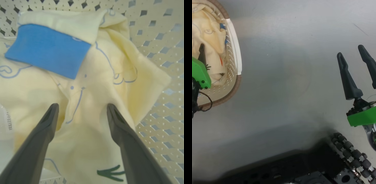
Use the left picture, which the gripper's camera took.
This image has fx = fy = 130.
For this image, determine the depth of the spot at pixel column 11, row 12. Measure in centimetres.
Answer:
About 9.9 centimetres.
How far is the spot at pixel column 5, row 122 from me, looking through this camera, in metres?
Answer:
About 0.152 metres.
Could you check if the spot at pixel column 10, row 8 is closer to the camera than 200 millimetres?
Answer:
Yes.
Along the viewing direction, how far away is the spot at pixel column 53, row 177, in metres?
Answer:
About 0.163 metres.
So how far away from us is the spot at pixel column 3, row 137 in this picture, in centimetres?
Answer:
About 15.3 centimetres.
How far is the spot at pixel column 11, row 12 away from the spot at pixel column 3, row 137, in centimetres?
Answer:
About 14.5 centimetres.
